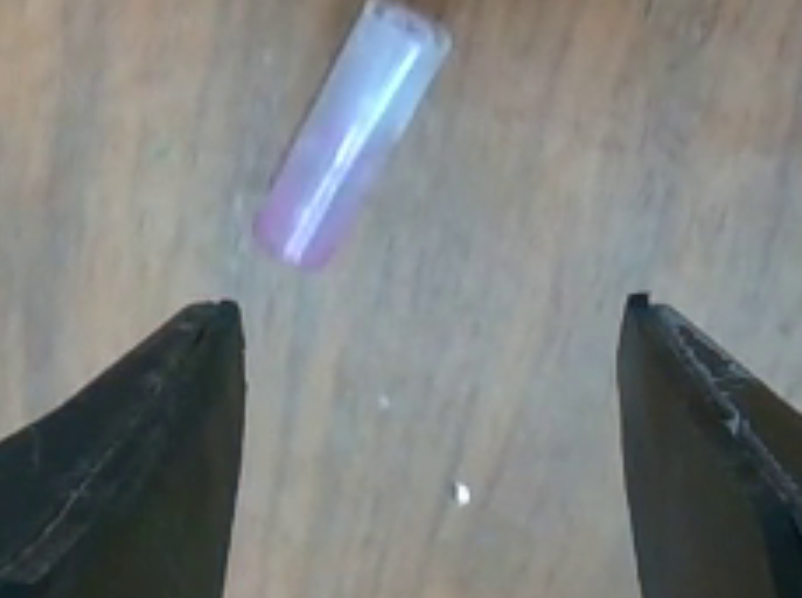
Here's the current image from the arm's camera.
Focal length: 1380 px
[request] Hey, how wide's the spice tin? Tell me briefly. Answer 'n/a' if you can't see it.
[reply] n/a
